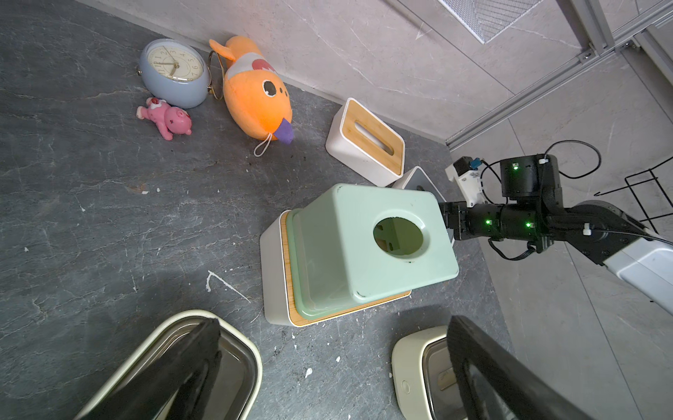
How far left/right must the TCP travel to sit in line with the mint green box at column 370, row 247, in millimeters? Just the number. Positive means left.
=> -33
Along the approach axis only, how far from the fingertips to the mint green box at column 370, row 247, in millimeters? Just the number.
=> 119
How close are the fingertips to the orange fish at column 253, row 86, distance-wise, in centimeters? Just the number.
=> 34.2
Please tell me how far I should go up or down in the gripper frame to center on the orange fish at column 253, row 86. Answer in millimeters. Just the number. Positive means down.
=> -73
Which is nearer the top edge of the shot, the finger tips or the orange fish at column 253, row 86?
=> the orange fish at column 253, row 86
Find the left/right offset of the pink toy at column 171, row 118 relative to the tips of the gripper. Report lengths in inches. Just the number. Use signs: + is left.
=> 9.0
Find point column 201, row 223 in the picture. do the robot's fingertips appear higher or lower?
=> lower
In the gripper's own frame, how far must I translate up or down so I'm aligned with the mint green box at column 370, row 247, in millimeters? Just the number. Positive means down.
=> 49
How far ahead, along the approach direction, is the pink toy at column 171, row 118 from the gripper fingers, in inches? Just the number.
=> 11.0
